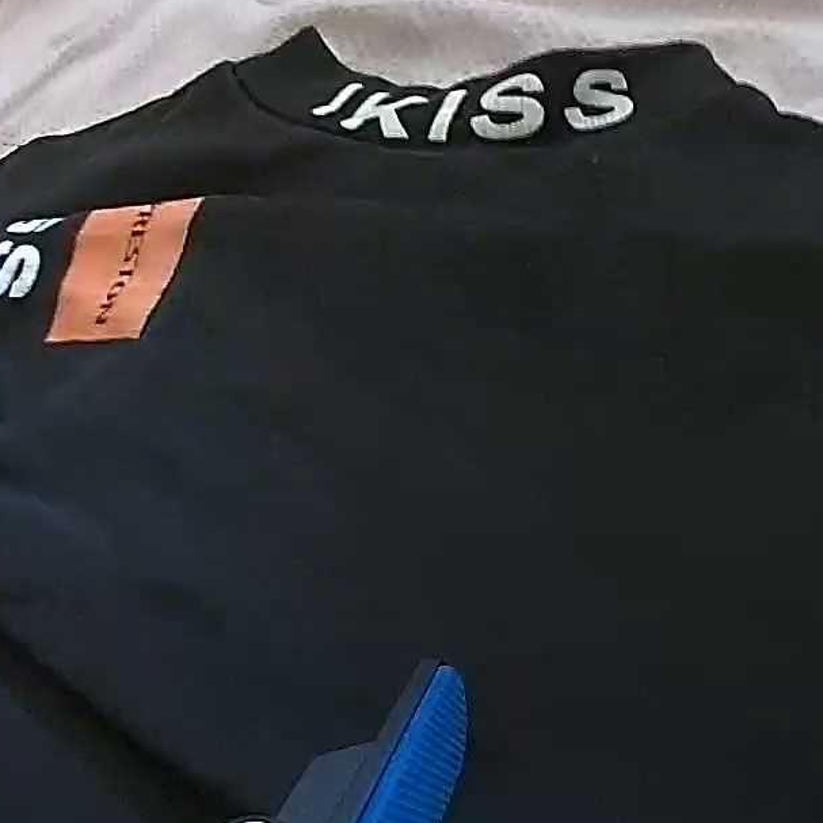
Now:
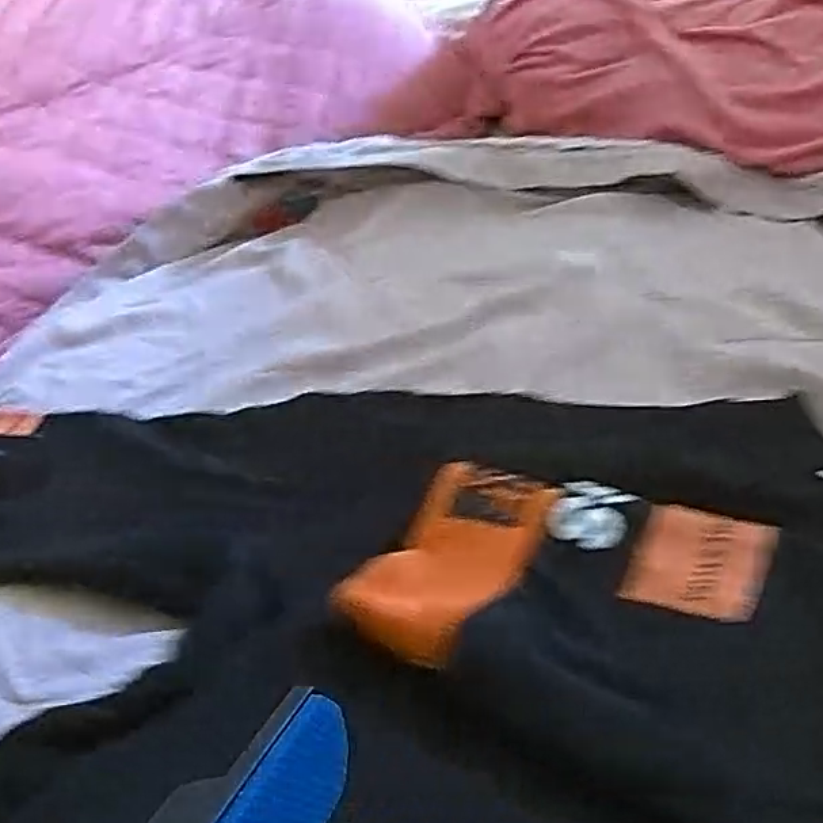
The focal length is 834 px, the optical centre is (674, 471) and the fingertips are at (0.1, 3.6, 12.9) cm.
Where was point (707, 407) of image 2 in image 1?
[204, 78]
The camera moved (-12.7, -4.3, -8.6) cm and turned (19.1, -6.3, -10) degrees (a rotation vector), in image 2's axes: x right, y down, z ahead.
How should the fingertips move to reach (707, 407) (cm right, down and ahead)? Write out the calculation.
In image 1: (204, 78)
Lens distortion: too large to triangulate
Estimated depth ≈ 36.5 cm
Right of the camera = (x - centre x) · depth / focal length = (707 - 674) · 36.5 / 834 = 1.4 cm
Down from the camera = (y - centre y) · depth / focal length = (407 - 471) · 36.5 / 834 = -2.8 cm
From the fingertips = (right, down, depth) - fingertips = (1.4, -2.8, 36.5) - (0.1, 3.6, 12.9) = (1.3, -6.4, 23.6) cm
Between the fingers? no
